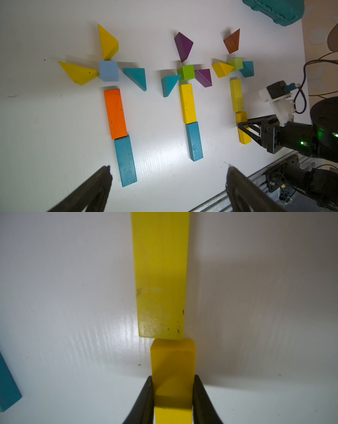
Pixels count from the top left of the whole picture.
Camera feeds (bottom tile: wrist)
the lemon-yellow bar near (161, 276) depth estimate: 6.8 centimeters.
left/right shift for the lemon-yellow bar near (161, 276): 0.7 centimeters to the left.
required vertical gripper shift to the deep-yellow bar near (172, 359), wrist frame: 3.0 centimeters up.
